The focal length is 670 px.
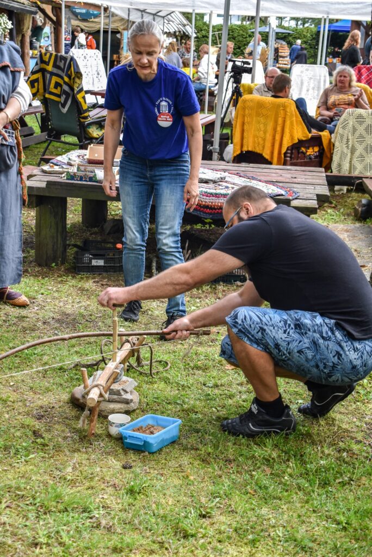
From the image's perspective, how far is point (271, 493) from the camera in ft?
8.45

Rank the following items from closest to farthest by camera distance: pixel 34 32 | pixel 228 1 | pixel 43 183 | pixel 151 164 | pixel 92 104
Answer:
pixel 151 164, pixel 43 183, pixel 228 1, pixel 92 104, pixel 34 32

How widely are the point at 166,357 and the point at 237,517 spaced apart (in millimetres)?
1562

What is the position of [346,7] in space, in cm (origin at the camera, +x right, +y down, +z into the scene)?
(281, -475, 1180)

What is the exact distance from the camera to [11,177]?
4.25 m

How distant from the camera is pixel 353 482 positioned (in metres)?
2.71

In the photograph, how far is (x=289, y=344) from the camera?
2791 millimetres

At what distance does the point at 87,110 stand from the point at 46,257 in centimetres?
377

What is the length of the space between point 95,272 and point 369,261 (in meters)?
2.45

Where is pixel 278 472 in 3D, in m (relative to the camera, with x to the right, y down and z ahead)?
(0.38, 0.79, 2.73)

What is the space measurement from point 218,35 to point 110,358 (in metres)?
27.4

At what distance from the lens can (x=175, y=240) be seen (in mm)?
4207

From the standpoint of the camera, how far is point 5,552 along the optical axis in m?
2.16

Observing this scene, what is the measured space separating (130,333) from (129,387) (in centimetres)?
28

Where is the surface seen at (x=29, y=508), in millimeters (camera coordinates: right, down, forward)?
(-555, 815, 2385)

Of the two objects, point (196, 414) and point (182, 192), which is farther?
point (182, 192)

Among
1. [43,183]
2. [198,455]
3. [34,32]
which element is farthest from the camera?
[34,32]

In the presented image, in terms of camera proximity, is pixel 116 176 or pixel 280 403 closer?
pixel 280 403

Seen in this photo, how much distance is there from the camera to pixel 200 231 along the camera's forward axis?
6.39 meters

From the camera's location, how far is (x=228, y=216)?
9.83 ft

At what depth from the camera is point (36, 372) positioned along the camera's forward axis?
3629 millimetres

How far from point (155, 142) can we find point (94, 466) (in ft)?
6.81

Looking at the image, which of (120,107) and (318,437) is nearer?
(318,437)
